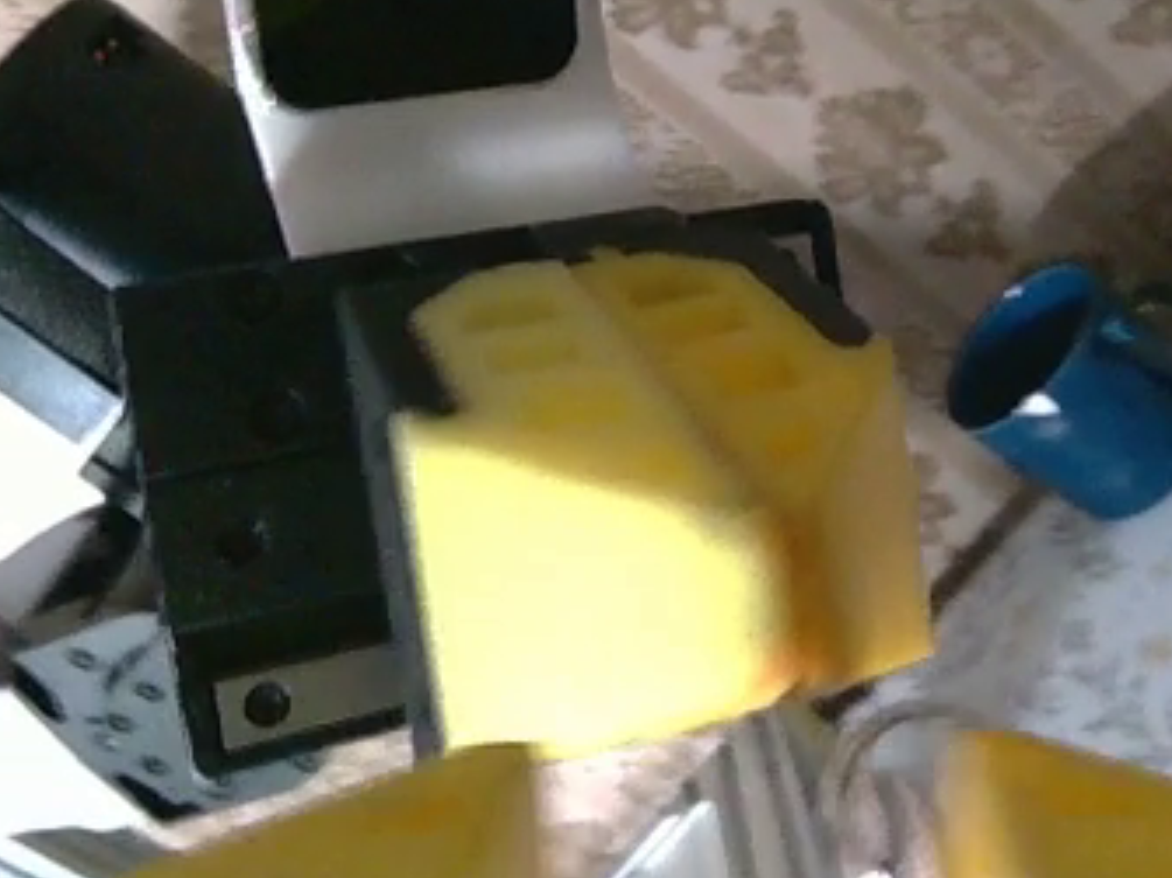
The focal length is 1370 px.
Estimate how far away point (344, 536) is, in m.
0.175
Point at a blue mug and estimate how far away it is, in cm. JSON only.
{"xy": [1068, 386], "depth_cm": 55.5}
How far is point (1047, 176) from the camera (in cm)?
70.1
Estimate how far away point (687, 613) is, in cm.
11.2
